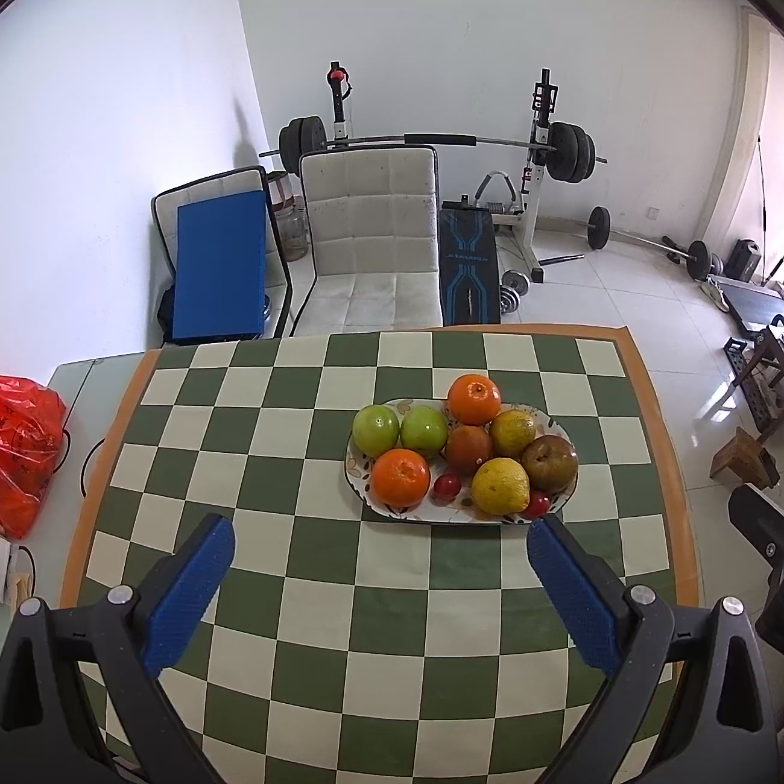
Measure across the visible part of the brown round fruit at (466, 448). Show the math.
True size ≈ 5.4 cm
Edges: (449, 464), (486, 431)
Size in pixels = √((486 − 449)² + (464 − 431)²) = 50 px
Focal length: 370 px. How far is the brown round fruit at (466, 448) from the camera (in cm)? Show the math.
Distance = focal length × true size ÷ size in pixels = 370 × 5.4 ÷ 50 = 40.0 cm
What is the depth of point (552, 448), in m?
0.366
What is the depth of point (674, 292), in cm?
167.1
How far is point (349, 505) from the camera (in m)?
0.418
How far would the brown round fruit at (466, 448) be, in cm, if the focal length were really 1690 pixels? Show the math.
Distance = focal length × true size ÷ size in pixels = 1690 × 5.4 ÷ 50 = 182.5 cm
